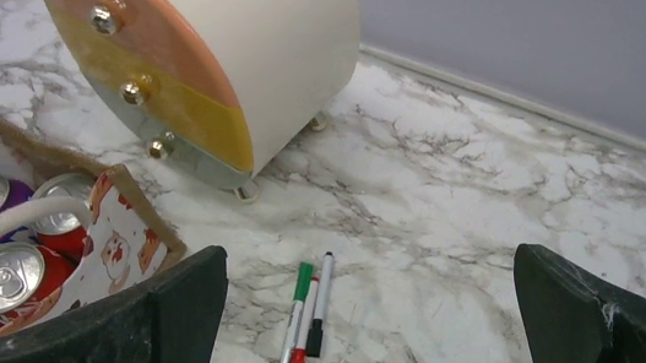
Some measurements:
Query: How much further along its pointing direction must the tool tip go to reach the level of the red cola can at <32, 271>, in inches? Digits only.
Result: 3.8
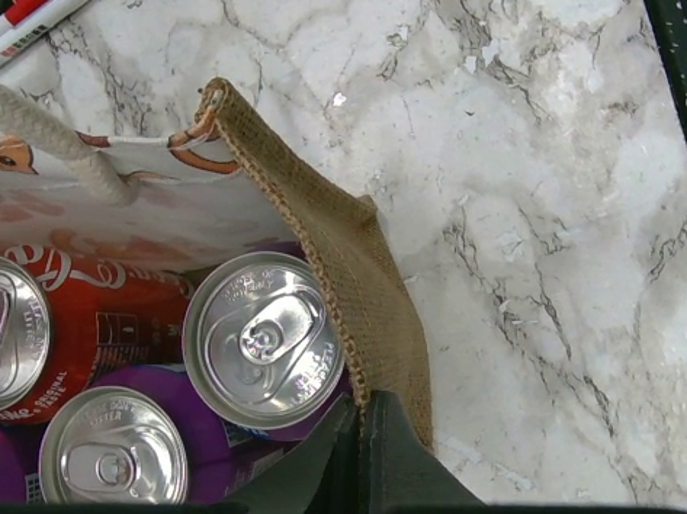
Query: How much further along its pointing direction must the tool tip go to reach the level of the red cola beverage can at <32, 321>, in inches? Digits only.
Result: 1.7
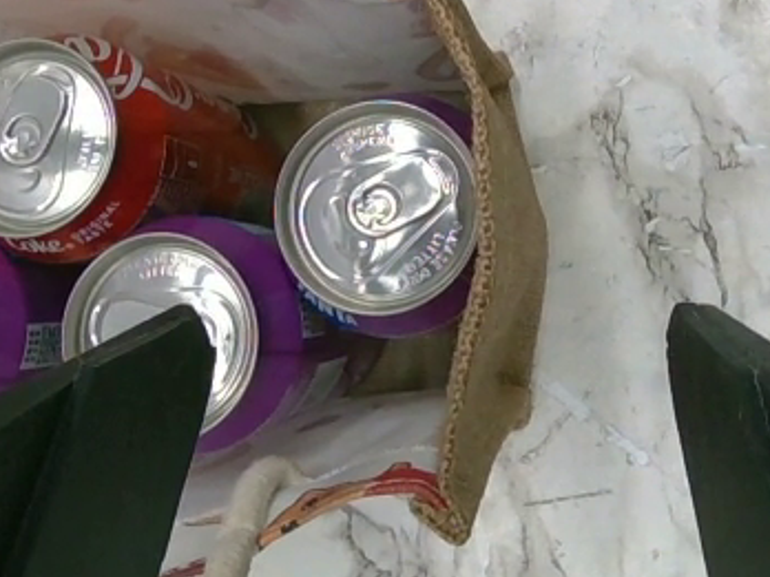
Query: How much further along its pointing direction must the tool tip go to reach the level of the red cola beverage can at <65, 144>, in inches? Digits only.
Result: 3.2
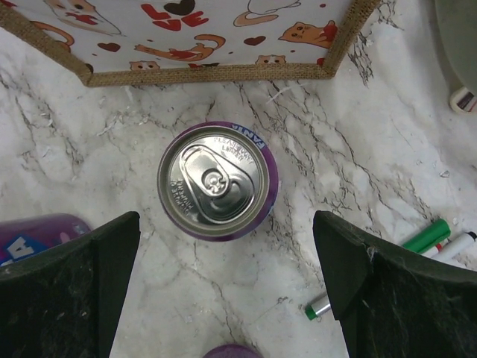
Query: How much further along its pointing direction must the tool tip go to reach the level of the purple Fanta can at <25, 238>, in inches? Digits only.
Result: 0.4
